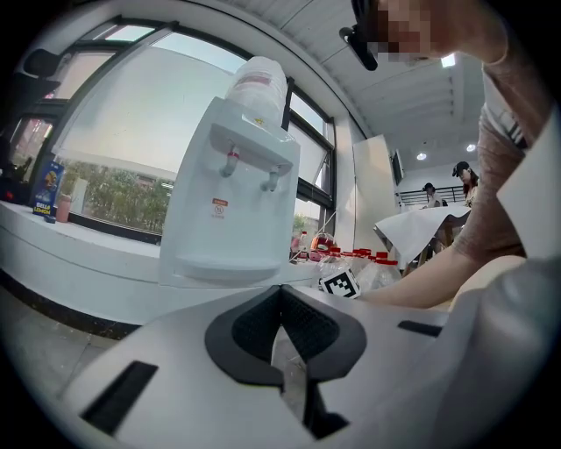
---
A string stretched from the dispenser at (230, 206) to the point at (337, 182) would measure 64.2 in.
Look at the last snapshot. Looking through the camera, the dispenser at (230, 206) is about 11.5 in away.
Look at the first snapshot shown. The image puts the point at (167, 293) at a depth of 7.2 in.
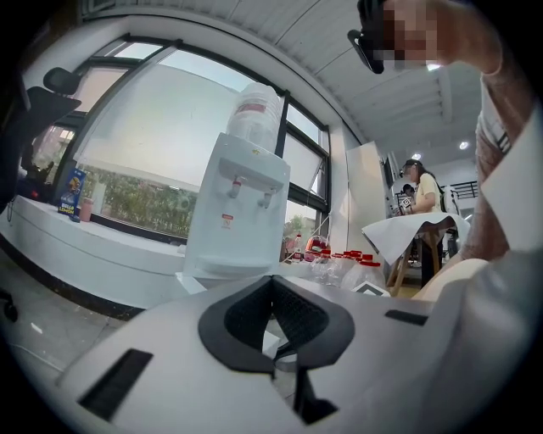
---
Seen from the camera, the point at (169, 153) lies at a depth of 28.8 in.
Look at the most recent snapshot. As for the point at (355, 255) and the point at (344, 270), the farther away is the point at (355, 255).
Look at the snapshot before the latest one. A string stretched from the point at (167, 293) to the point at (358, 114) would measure 117.0 in.
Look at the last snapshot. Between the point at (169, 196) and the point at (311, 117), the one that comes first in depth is the point at (169, 196).
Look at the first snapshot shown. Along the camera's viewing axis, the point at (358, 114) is 67.4 in out.
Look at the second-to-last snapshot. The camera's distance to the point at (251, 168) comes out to 12.7 in.
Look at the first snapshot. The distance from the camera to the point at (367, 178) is 50.7 in.
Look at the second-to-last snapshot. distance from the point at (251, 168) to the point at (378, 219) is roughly 53.0 in
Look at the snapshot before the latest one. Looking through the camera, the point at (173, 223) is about 7.8 in away.
